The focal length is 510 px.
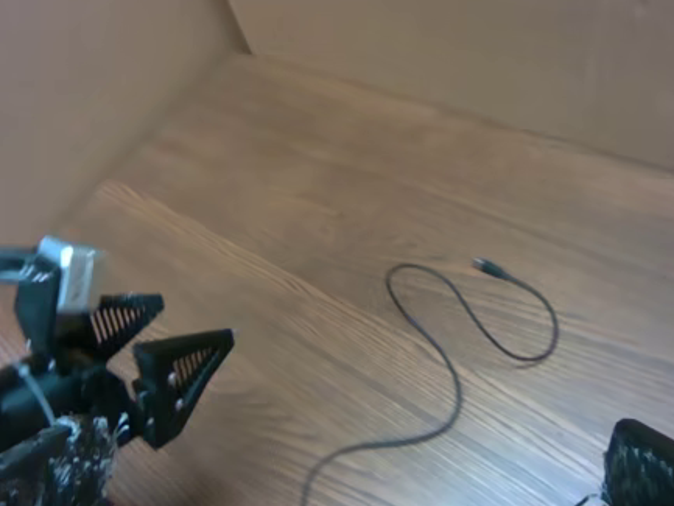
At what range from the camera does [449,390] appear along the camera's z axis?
589 millimetres

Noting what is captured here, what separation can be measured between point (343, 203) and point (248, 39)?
47.3 cm

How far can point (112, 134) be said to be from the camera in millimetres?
962

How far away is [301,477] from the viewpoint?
584 millimetres

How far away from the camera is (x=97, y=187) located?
0.97 m

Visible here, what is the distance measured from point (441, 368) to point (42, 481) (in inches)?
22.28

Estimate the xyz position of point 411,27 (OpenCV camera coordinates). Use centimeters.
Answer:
(11.2, -33.6, 74.7)

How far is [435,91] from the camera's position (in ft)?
2.68

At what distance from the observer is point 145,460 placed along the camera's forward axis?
2.130ft

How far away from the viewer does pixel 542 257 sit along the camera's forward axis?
2.113 feet

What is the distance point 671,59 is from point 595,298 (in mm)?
285

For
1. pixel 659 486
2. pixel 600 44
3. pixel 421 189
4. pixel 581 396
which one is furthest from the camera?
pixel 421 189

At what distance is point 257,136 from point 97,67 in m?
0.29

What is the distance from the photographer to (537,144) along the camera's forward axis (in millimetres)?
744

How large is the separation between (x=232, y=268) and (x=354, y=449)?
0.33m

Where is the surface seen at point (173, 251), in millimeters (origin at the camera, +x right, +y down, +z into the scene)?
(-261, -2, 828)

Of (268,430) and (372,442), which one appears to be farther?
(268,430)

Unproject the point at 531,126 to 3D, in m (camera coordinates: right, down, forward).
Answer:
(0.296, -0.191, 0.752)

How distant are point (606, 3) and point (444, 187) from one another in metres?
0.30

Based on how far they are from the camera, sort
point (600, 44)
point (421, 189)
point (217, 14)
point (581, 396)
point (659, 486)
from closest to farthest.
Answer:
point (659, 486) < point (581, 396) < point (600, 44) < point (421, 189) < point (217, 14)

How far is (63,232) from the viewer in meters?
0.92

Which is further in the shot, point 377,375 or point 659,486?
point 377,375

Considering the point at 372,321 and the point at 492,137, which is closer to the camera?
the point at 372,321
